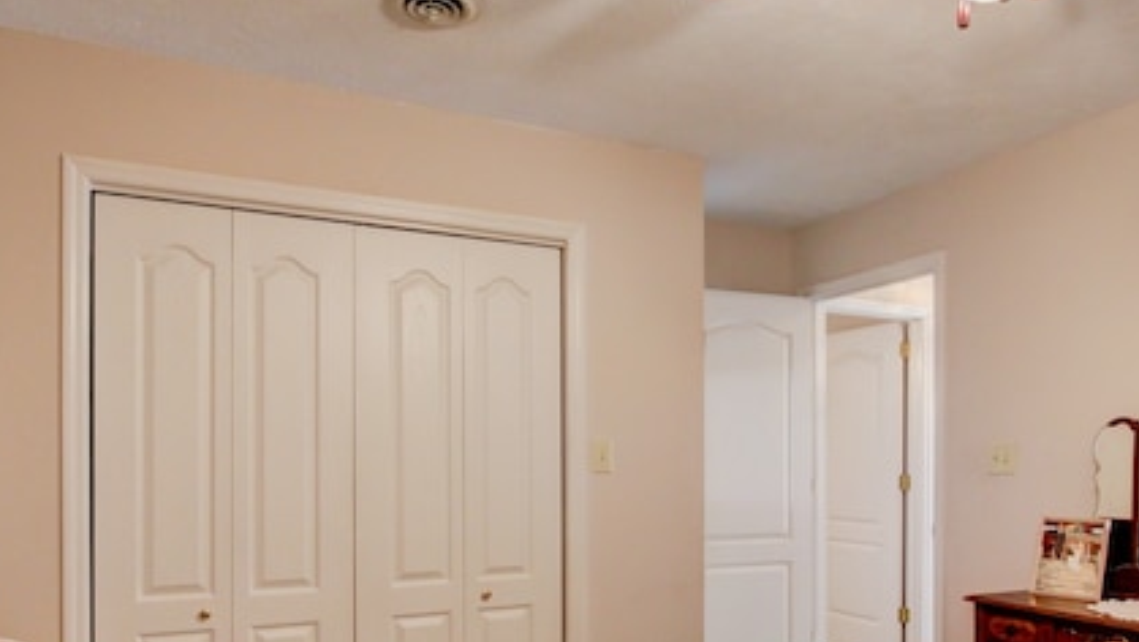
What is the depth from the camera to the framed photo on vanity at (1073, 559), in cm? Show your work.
Edge pixels: (1073, 518), (1073, 600)
Actual span across the line of sight ≈ 27.7 cm
Span in pixels = 600 - 518 = 82 px
Focal length ≈ 880 px
Depth = focal length · actual span / span in pixels = 880 · 27.7 / 82 = 297.3 cm
